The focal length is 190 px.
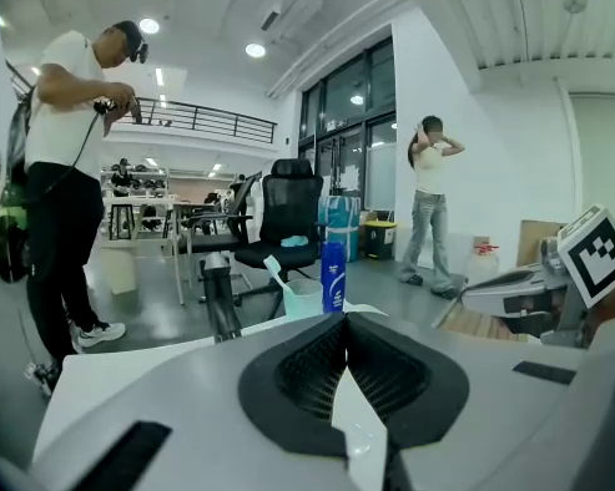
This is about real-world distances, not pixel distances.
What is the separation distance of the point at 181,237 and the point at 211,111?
4.741 meters

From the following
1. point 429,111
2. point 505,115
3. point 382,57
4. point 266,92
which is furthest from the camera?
point 266,92

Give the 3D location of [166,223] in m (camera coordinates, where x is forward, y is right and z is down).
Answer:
(2.900, -2.390, -0.306)

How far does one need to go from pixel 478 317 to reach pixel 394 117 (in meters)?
3.246

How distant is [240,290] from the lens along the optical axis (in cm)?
157.7

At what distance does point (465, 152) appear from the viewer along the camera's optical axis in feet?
5.206

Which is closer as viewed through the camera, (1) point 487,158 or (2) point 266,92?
(1) point 487,158

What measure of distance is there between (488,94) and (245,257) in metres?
3.068

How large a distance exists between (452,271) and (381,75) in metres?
3.829

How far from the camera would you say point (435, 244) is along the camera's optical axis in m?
1.427

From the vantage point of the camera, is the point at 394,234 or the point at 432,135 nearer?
the point at 432,135

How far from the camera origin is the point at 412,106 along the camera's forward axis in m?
2.015

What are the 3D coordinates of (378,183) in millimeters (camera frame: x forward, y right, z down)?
(3088, 1260, -1106)

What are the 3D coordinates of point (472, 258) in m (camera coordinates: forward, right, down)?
(1.242, 1.382, 0.153)

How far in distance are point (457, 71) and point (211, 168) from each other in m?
6.543

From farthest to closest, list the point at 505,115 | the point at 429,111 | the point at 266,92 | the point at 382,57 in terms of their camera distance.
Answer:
the point at 266,92 → the point at 382,57 → the point at 429,111 → the point at 505,115

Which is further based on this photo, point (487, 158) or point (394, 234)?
point (394, 234)

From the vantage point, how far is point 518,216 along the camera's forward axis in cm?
123.8

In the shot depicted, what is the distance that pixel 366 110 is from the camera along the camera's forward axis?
298.8 cm

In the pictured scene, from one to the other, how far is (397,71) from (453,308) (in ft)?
11.398

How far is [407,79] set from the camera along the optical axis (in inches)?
77.11

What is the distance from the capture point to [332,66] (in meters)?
3.349

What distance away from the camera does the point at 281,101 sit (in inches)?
198.51
